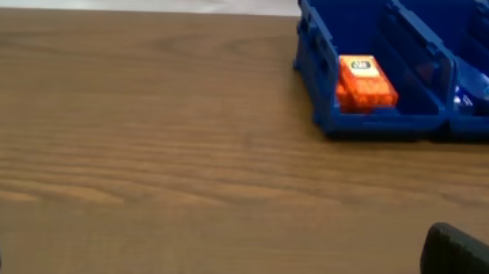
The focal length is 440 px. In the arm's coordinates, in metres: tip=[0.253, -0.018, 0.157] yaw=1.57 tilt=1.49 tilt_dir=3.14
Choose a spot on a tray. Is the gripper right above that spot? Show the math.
Tray: at (374, 121)
Spot straight below the gripper: below the picture
Error right in the picture ≈ 0.134 m
Error up in the picture ≈ 0.240 m
Picture right, in the arm's axes = (cos(yaw), sin(yaw)) = (cos(1.57), sin(1.57)) = (0.001, 1.000)
Picture up, in the arm's axes = (-sin(yaw), cos(yaw)) = (-1.000, 0.001)
Move = error right × picture right + error up × picture up = 0.134 × (0.001, 1.000) + 0.240 × (-1.000, 0.001) = (-0.240, 0.134) m
New position = tip + move = (0.253, -0.018) + (-0.240, 0.134) = (0.013, 0.116) m
Length of the move = √((-0.240)² + 0.134²) = 0.275 m
Lined up (within 0.02 m)? 0.275 ≥ 0.02, so no
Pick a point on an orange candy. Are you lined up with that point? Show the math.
Orange candy: at (367, 83)
Spot straight below the gripper: below the picture
Error right in the picture ≈ 0.134 m
Error up in the picture ≈ 0.275 m
Picture right, in the arm's axes = (cos(yaw), sin(yaw)) = (cos(1.57), sin(1.57)) = (0.001, 1.000)
Picture up, in the arm's axes = (-sin(yaw), cos(yaw)) = (-1.000, 0.001)
Move = error right × picture right + error up × picture up = 0.134 × (0.001, 1.000) + 0.275 × (-1.000, 0.001) = (-0.275, 0.134) m
New position = tip + move = (0.253, -0.018) + (-0.275, 0.134) = (-0.022, 0.116) m
Length of the move = √((-0.275)² + 0.134²) = 0.306 m
Lined up (within 0.02 m)? 0.306 ≥ 0.02, so no
